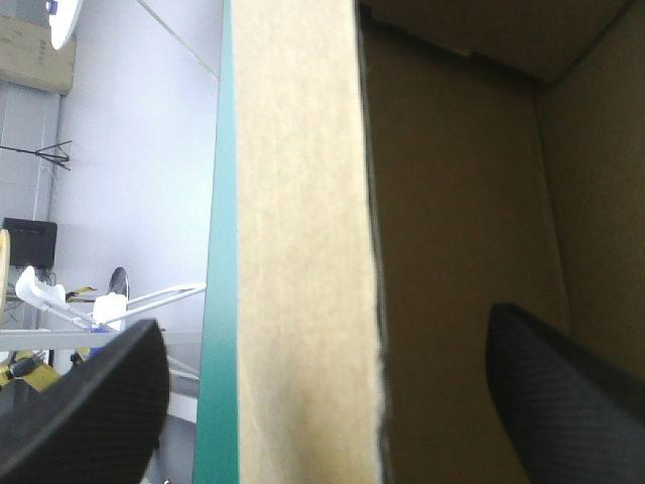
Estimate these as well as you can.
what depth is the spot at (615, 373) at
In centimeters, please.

It's roughly 8.5 centimeters from the lens.

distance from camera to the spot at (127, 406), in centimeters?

I'd estimate 9.8 centimeters.

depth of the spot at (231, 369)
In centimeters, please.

Somewhere near 52.4 centimeters.

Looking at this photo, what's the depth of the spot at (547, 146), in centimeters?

Roughly 26.8 centimeters from the viewpoint.

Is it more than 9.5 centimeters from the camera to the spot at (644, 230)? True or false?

True.

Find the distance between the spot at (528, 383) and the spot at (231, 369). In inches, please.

roughly 18.2 inches

